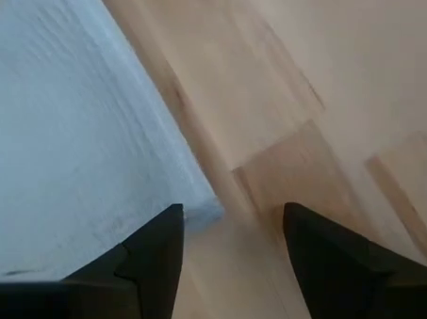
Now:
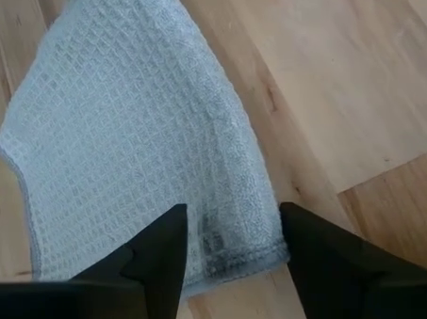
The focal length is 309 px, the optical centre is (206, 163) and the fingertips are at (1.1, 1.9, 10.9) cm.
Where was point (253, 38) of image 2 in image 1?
[162, 48]
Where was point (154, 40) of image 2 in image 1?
[84, 42]
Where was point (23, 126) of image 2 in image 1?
out of view
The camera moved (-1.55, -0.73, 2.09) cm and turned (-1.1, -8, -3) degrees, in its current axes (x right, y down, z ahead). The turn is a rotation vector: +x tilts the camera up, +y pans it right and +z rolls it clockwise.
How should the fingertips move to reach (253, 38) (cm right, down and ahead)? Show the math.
Match in image 1: (162, 48)
Lens distortion: small
Without the rotation = (162, 48) rotated by (1.1, 8, 3) degrees = (211, 41)
Disparity in x = 211 - 253 = -42 px
Pixels from centre = 211 - 206 = 5 px
Depth = (focal length · move right - pixels from centre · move ahead) / disparity = (309 · (-1.55) - 5 · 2.09) / (-42) = (-478.95 - 10.45) / (-42) = -489.4 / (-42) = 11.7 cm
Right of the camera = (x - centre x) · depth / focal length = (253 - 206) · 11.7 / 309 = 1.8 cm
Down from the camera = (y - centre y) · depth / focal length = (38 - 163) · 11.7 / 309 = -4.7 cm
Offset = (right, down, depth) - fingertips = (1.8, -4.7, 11.7) - (1.1, 1.9, 10.9) = (0.7, -6.6, 0.8) cm
Between the fingers? no
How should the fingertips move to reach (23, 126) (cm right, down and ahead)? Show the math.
Match in image 1: out of view, so can't triangulate
Depth ≈ 21.7 cm
Right of the camera ≈ -13.1 cm
Down from the camera ≈ -2.6 cm
Offset = (right, down, depth) - fingertips = (-13.1, -2.6, 21.7) - (1.1, 1.9, 10.9) = (-14.2, -4.5, 10.8) cm
Between the fingers? no
